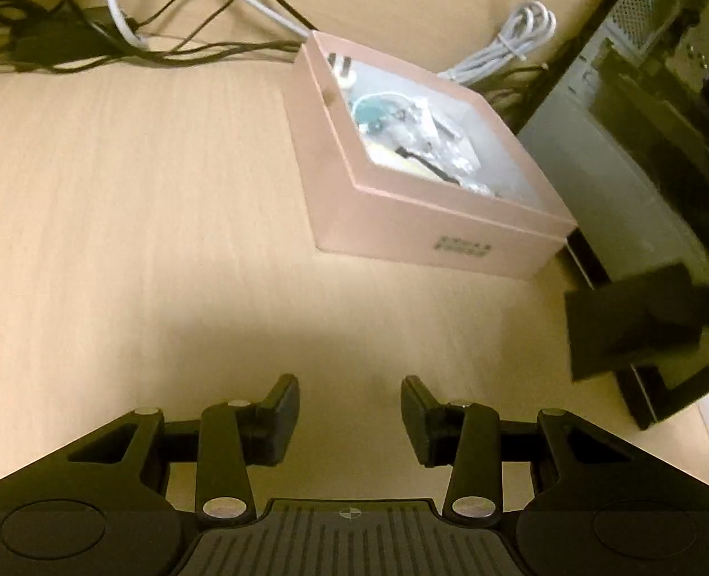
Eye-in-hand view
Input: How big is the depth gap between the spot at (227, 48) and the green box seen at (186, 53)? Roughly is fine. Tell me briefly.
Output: I can't find the green box in this picture.
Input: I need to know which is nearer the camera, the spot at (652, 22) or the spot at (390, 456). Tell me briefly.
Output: That would be the spot at (390, 456).
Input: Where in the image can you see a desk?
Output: (94, 204)
